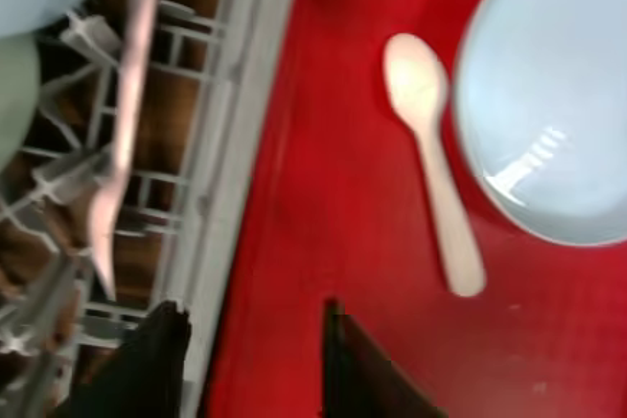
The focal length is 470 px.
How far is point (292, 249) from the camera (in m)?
0.262
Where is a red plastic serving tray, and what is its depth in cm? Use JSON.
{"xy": [555, 346], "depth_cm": 30.1}
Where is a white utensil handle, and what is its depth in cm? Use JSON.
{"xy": [462, 265], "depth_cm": 27.3}
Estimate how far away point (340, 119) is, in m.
0.258
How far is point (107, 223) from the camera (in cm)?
20.9
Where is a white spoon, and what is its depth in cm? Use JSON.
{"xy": [414, 71], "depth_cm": 25.6}
